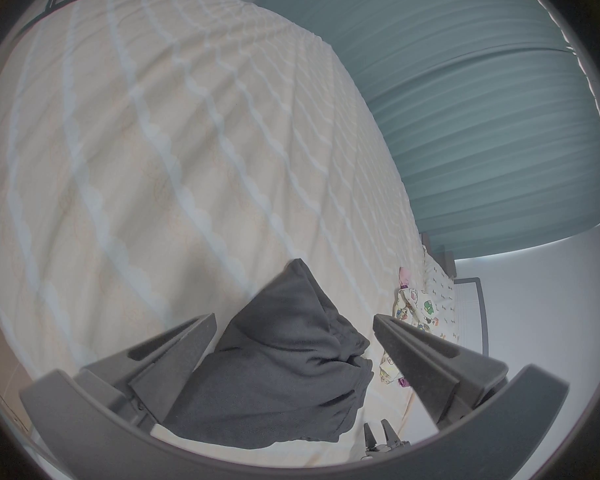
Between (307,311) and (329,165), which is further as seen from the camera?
(329,165)

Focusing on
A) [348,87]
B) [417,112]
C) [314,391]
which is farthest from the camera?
[417,112]

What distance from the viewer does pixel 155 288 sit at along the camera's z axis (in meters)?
0.107

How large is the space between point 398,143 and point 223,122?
1.451 m

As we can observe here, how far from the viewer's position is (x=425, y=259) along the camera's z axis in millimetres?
1081

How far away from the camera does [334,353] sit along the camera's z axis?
21.3 cm

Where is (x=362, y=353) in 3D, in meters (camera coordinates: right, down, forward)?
(0.128, 0.228, 0.295)

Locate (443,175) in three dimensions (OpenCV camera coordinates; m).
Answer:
(1.164, -0.505, 1.073)

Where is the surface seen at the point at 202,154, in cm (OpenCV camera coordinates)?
(-9.9, -8.7, 14.7)

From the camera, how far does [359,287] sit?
1.110 ft

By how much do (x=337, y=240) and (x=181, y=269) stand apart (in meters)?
0.245

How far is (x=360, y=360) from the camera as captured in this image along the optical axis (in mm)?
271

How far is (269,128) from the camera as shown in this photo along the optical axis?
0.225 m

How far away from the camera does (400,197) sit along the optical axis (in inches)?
31.83

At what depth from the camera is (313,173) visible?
28.5 cm

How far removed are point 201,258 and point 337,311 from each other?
8.49 inches

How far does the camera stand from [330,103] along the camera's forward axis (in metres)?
0.414

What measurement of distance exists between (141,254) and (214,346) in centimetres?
10.2

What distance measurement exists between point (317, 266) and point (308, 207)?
90 mm

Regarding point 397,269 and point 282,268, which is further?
point 397,269

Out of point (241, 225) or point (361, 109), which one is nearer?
point (241, 225)

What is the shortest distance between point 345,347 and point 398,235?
0.545 m

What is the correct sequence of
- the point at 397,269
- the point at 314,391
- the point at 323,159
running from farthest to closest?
the point at 397,269, the point at 323,159, the point at 314,391
